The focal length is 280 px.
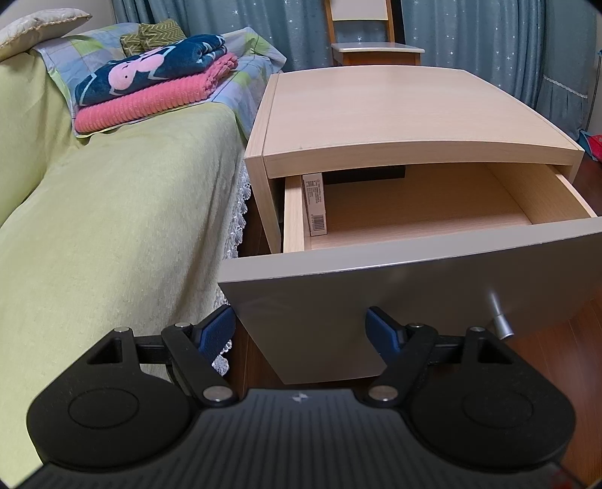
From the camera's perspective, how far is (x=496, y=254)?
113 millimetres

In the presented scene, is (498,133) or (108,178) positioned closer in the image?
(498,133)

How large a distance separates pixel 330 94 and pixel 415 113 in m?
0.115

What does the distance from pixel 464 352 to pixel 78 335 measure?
1.000ft

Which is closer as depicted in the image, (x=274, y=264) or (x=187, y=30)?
(x=274, y=264)

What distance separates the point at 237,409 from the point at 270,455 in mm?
16

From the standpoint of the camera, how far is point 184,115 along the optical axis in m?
0.597

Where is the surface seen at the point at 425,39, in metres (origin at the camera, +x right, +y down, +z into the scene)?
(0.749, -1.243, 1.252)

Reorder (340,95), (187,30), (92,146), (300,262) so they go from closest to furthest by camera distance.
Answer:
(300,262) < (340,95) < (92,146) < (187,30)

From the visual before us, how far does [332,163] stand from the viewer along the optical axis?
0.231 m

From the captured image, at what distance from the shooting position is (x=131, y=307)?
0.854 feet

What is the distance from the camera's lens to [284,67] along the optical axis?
1.398 m

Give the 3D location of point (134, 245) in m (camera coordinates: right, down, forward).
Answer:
(-0.201, 0.002, 0.296)

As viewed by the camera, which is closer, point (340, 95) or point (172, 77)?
point (340, 95)

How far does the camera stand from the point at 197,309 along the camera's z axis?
431mm

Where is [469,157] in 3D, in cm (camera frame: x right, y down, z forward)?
(15.6, -8.1, 22.1)

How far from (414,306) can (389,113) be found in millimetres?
206

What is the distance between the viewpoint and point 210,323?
0.381 feet

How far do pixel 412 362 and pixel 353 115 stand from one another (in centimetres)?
24.9

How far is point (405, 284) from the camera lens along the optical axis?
128 mm

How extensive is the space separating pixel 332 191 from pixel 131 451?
0.373 meters

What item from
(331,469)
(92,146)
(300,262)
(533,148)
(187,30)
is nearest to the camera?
(331,469)

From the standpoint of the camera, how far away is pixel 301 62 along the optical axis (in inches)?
54.56
